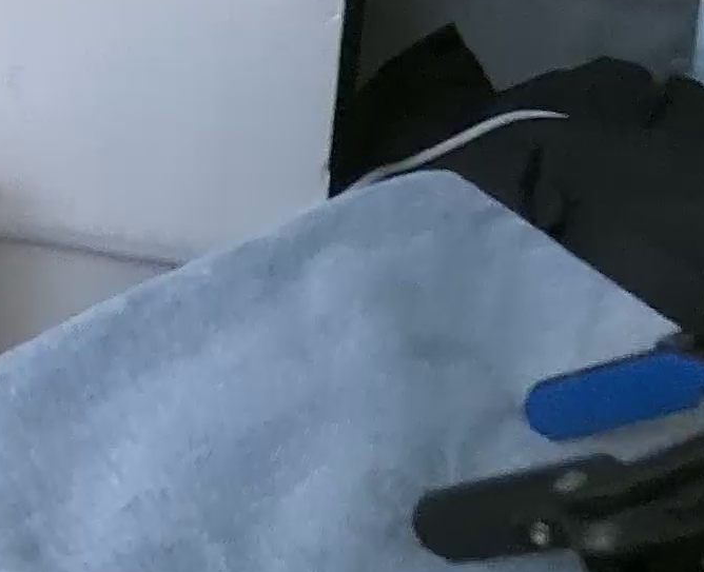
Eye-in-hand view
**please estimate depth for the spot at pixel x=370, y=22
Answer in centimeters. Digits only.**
53.6

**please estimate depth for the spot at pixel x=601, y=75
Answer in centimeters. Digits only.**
56.2

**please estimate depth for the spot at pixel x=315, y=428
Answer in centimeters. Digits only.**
16.3

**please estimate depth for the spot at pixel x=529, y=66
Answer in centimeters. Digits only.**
59.3

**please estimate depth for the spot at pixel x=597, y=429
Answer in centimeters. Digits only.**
18.3

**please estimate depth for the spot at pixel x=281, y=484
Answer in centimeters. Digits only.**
15.1

